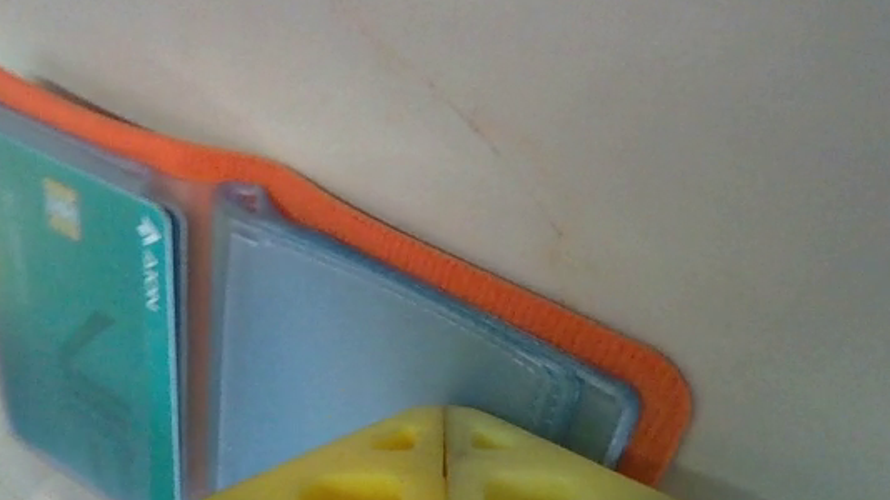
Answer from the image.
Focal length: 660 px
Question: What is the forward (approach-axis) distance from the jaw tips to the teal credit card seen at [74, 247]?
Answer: 0.037 metres

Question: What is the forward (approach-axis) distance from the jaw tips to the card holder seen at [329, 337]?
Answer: 0.013 metres

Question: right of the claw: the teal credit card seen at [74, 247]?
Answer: no

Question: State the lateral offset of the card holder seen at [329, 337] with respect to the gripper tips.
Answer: left 0.018 metres

